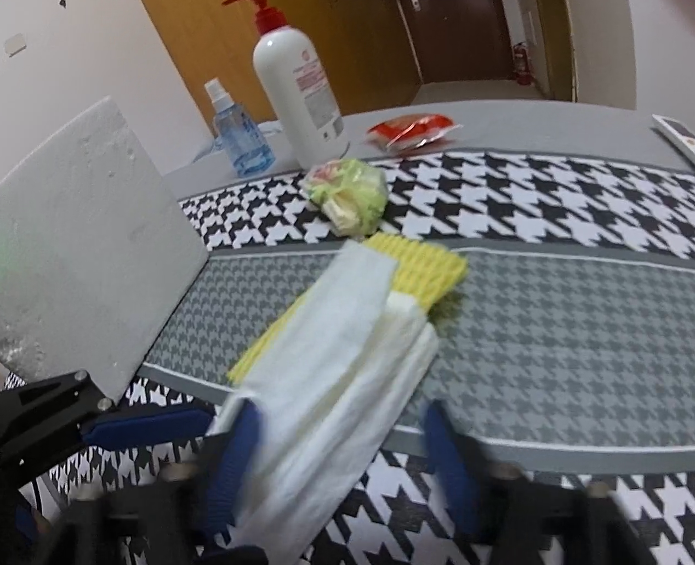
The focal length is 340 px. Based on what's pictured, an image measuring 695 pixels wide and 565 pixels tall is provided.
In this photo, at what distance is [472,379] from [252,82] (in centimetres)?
155.2

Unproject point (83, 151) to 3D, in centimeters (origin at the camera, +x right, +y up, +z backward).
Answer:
(-16.6, 9.0, -15.3)

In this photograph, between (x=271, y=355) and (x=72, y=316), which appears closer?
(x=271, y=355)

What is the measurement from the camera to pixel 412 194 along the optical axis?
24.1 centimetres

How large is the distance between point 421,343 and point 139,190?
0.209 metres

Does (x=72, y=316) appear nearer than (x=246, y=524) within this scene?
No

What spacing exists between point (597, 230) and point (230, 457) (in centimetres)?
22.0

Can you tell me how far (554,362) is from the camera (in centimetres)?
12.1

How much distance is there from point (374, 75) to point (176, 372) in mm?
2337

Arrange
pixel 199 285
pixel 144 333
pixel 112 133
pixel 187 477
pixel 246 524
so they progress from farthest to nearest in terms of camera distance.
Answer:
pixel 199 285
pixel 144 333
pixel 112 133
pixel 246 524
pixel 187 477

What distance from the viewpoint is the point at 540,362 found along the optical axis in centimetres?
12.3

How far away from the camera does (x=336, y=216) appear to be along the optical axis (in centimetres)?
22.0

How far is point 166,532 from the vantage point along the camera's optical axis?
46 mm

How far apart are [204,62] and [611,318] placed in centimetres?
171.3

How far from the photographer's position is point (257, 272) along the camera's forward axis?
0.756ft

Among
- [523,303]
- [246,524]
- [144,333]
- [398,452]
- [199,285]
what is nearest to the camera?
[246,524]

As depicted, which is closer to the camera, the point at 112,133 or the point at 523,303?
the point at 523,303

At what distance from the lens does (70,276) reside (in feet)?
0.505

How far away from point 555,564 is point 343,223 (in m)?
0.214

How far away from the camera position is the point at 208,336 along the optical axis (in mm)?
201

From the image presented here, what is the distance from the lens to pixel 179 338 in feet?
0.686

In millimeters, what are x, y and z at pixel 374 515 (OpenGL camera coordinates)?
(11, -85, -101)

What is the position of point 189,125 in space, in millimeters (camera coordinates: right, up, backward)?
(-764, 794, -1402)
